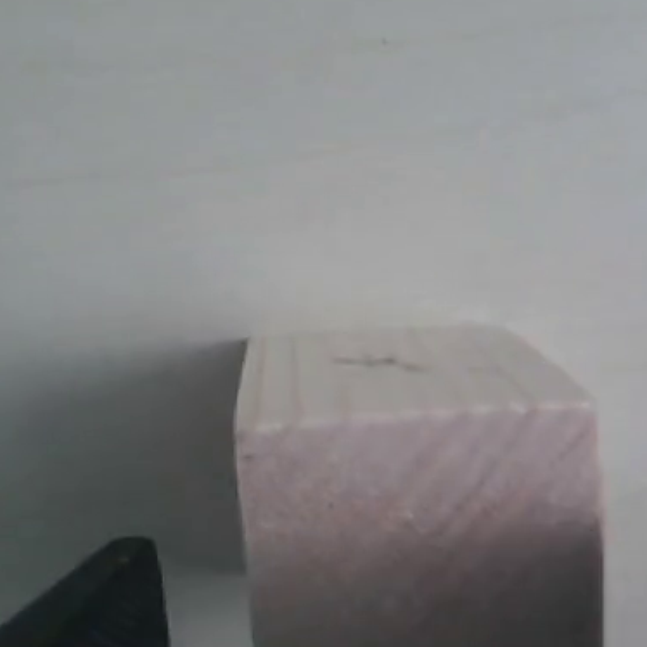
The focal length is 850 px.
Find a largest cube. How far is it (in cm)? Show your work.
Pixel: (419, 467)
Edges: (247, 547), (599, 519)
Span in pixels = √((599 - 247)² + (547 - 519)²) = 353 px
Actual span ≈ 4.6 cm
Depth = focal length × actual span / span in pixels = 850 × 4.6 / 353 = 11.1 cm
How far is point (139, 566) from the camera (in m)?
0.11
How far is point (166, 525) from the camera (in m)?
0.16
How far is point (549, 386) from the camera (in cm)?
12.2
